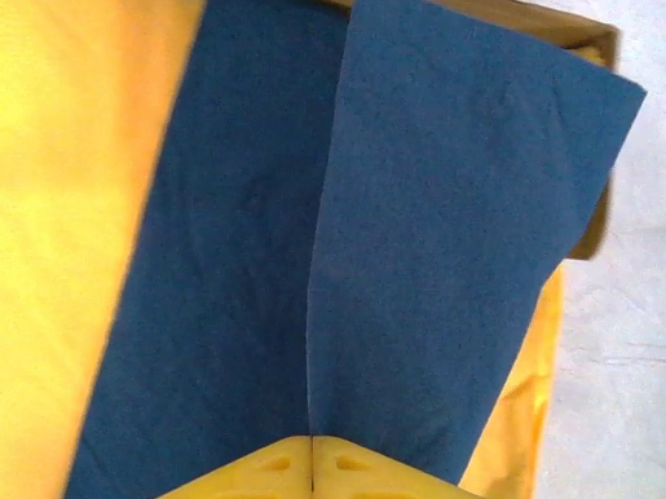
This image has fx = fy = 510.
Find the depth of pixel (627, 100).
About 124 millimetres.
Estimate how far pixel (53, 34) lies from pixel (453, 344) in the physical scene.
About 126 millimetres.
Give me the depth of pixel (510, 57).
About 120 millimetres.
